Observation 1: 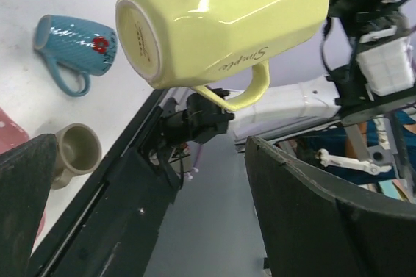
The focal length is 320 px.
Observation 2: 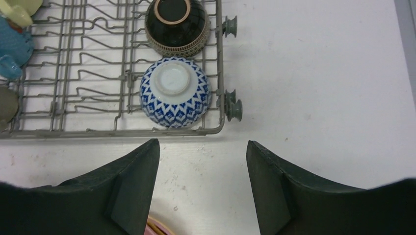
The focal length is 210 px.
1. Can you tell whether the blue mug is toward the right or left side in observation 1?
left
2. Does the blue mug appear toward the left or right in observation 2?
left
